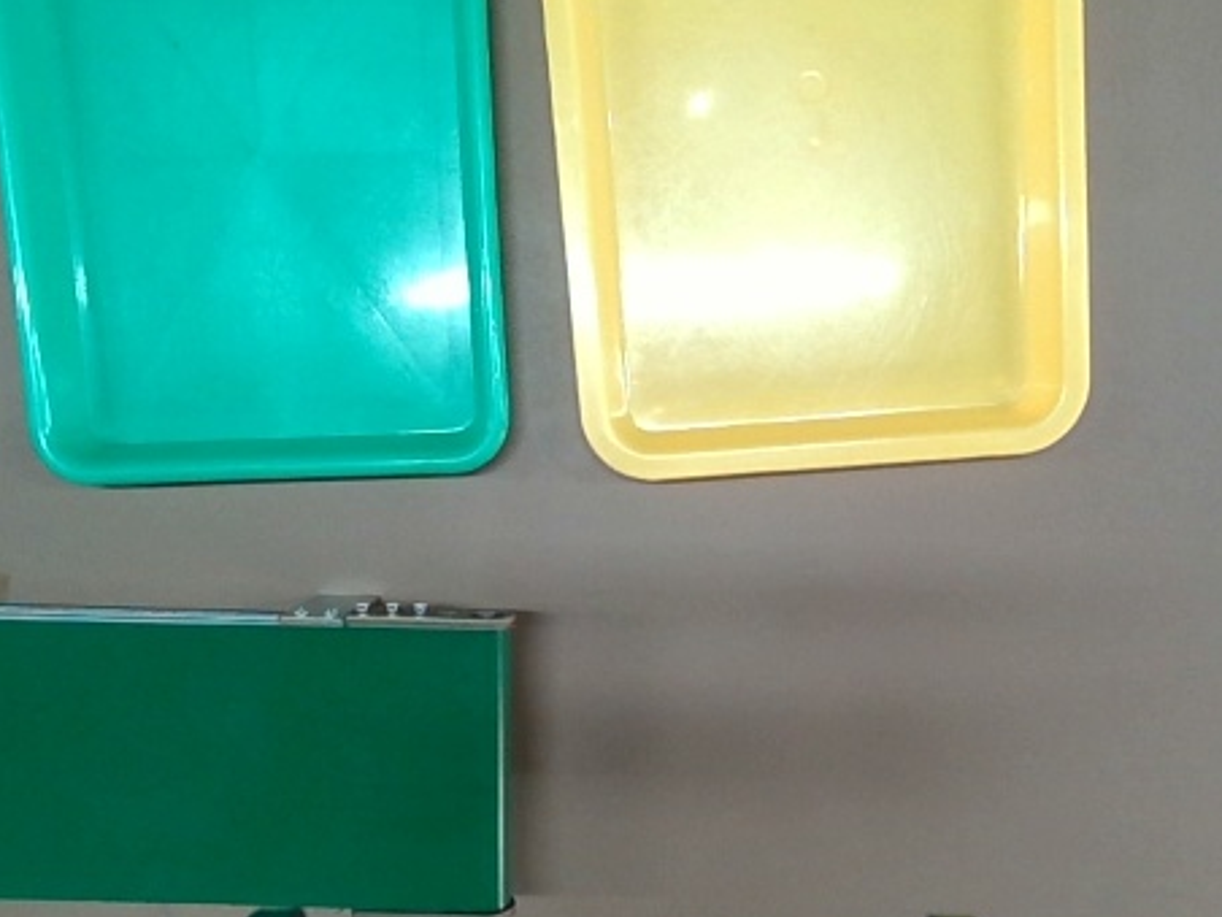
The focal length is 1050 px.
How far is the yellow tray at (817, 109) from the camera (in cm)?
53.4
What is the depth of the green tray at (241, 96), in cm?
54.0
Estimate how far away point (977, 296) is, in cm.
55.9
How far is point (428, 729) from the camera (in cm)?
52.6
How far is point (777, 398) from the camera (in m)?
0.568
